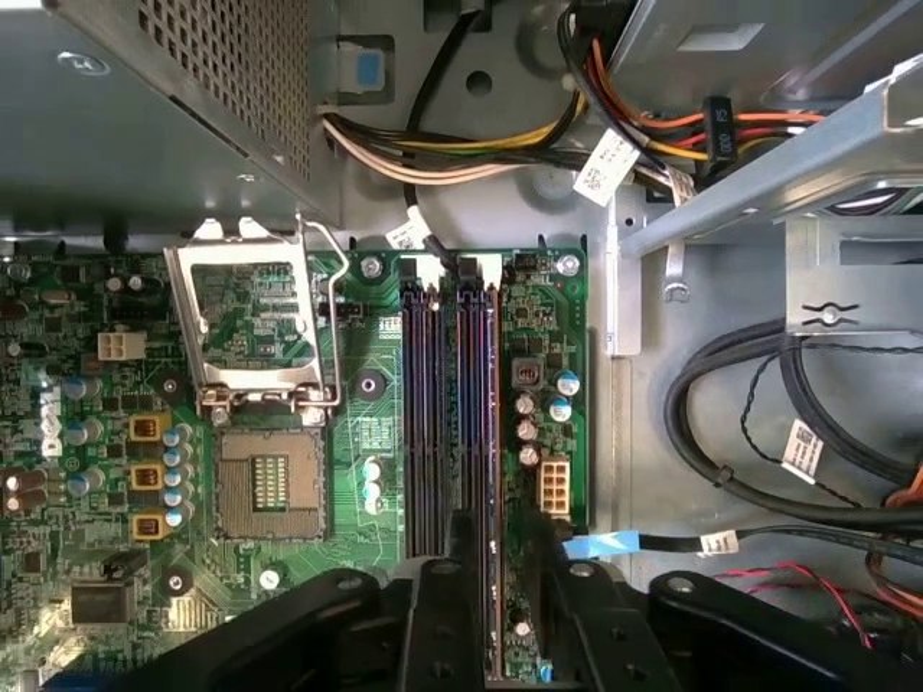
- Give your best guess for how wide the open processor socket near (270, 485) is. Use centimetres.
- 4.1cm
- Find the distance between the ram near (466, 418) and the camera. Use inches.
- 8.0in
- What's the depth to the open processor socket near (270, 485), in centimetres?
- 21.3cm
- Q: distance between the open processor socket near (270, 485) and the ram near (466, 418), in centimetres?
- 7.8cm
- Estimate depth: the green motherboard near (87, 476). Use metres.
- 0.209m
